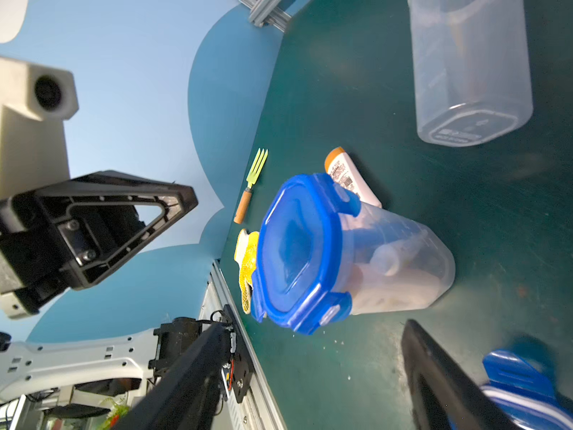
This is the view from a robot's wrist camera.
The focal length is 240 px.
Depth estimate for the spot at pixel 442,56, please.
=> Roughly 17.0 centimetres.
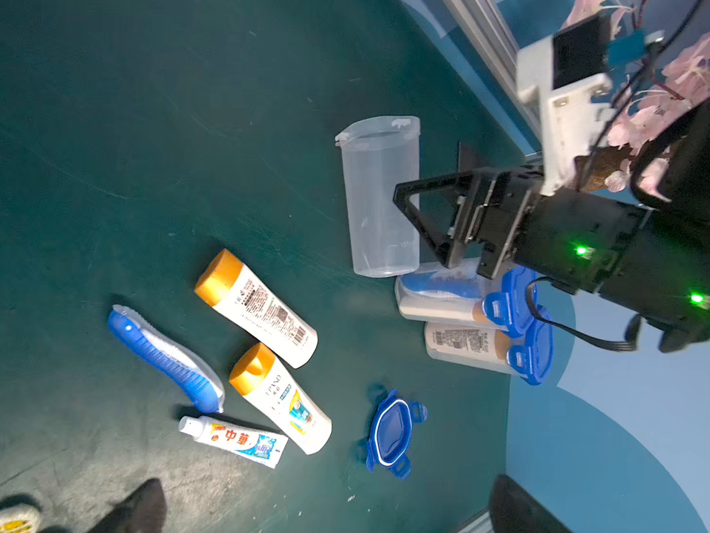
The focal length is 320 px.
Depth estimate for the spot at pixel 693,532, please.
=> Roughly 54.5 centimetres.
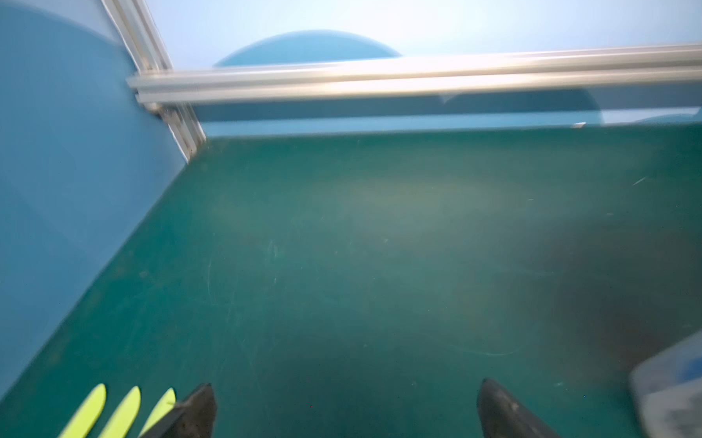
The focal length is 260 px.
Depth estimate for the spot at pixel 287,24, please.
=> Roughly 34.0 centimetres.
